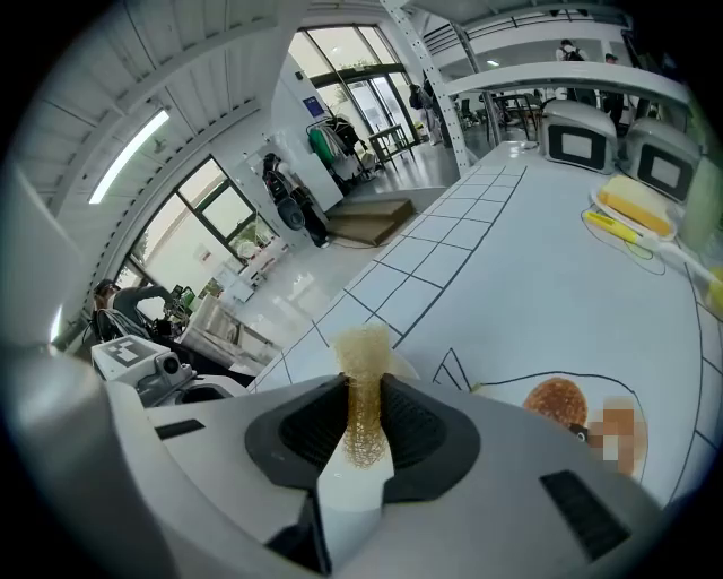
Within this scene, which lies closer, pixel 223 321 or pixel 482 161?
pixel 482 161

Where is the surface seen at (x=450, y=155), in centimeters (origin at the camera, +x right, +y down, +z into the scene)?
(134.3, -216.8, 211.7)

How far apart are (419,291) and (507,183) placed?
0.979 feet

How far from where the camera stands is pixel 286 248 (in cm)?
306.2

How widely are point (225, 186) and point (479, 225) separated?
158.47 inches

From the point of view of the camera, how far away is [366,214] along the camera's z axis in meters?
2.090

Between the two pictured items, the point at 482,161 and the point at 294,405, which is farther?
the point at 482,161

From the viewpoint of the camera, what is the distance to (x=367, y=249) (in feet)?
6.317

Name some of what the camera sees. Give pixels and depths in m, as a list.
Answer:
- scrubber (365, 389): 0.092 m

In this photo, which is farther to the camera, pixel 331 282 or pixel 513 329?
pixel 331 282

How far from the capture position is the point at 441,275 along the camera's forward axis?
188 millimetres

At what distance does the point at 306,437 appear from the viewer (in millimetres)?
62

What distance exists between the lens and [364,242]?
1986mm

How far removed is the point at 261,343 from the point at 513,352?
2.137 meters

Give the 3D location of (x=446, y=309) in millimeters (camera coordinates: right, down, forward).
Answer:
(80, 17, 158)

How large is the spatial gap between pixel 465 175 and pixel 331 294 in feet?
5.131

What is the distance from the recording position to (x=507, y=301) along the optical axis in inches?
5.11

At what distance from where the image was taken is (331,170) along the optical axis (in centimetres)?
300.7
